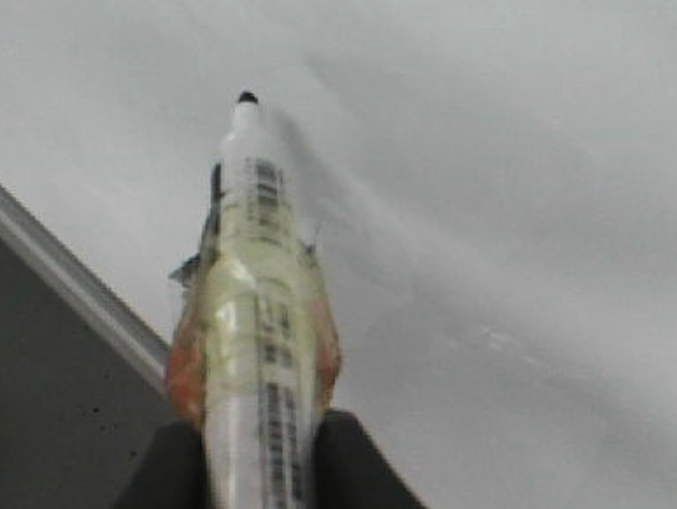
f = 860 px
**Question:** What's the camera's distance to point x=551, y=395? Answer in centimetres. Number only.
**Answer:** 19.7

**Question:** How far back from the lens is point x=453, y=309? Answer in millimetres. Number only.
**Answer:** 202

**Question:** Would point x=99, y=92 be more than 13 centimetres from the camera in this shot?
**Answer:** yes

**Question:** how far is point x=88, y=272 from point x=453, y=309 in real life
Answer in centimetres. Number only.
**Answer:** 14.5

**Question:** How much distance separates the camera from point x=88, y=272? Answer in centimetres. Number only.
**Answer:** 29.2

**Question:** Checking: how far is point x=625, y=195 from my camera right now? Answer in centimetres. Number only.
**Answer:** 16.5

